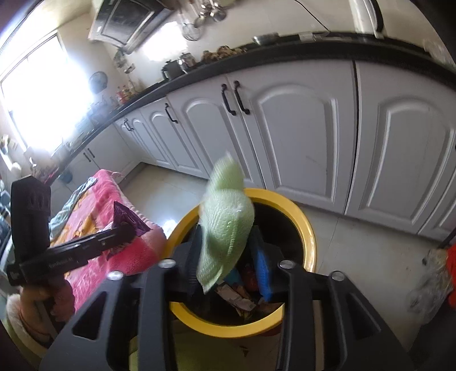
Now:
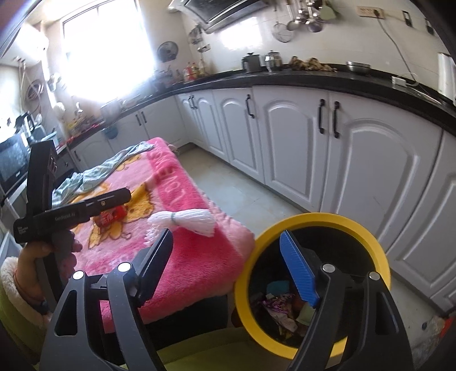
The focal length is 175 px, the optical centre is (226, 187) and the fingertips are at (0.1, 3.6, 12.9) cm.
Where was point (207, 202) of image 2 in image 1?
[132, 214]
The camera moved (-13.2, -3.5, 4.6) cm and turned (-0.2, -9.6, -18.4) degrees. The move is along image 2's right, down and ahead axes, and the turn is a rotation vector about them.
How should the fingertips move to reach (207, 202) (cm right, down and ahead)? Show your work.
Same point in image 1: (132, 214)
Lens distortion: too large to triangulate
Estimated depth: about 36.4 cm
Right of the camera = (x - centre x) * depth / focal length = (207 - 226) * 36.4 / 175 = -4.0 cm
Down from the camera = (y - centre y) * depth / focal length = (202 - 187) * 36.4 / 175 = 3.1 cm
From the fingertips = (right, down, depth) - fingertips = (-4.0, 3.1, 36.4) - (0.1, 3.6, 12.9) = (-4.1, -0.5, 23.5) cm
Between the fingers? no
